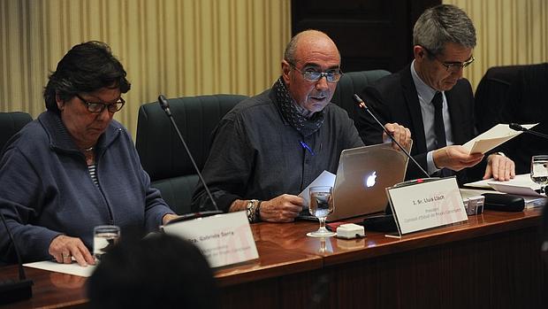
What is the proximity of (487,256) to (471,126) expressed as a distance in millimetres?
1718

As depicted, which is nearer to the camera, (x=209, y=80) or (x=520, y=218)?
(x=520, y=218)

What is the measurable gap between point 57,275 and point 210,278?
243 cm

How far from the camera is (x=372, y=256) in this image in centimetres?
462

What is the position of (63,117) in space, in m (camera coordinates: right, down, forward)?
(-0.64, -0.11, 4.98)

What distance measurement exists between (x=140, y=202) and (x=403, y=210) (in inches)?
35.3

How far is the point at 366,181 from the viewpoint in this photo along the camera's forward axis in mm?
5281

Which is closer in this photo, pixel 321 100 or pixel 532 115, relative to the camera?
pixel 321 100

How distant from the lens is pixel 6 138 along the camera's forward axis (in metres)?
5.50

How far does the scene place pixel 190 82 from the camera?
8208 mm

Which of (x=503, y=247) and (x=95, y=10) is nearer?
(x=503, y=247)

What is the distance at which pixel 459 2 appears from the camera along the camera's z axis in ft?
30.8

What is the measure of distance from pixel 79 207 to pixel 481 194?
1.62 metres

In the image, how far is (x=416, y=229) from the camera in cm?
490

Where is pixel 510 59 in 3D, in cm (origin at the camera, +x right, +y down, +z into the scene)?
(142, -57, 981)

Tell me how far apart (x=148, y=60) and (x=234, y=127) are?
221cm

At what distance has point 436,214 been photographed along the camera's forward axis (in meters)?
5.02

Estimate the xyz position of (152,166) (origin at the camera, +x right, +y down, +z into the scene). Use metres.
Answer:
(-0.46, 0.05, 6.19)

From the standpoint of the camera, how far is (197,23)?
8228mm

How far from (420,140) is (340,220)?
48.4 inches

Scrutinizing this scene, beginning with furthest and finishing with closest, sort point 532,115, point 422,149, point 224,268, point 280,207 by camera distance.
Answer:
point 532,115 → point 422,149 → point 280,207 → point 224,268

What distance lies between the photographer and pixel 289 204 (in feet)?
17.3

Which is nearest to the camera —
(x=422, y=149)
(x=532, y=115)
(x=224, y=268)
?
(x=224, y=268)
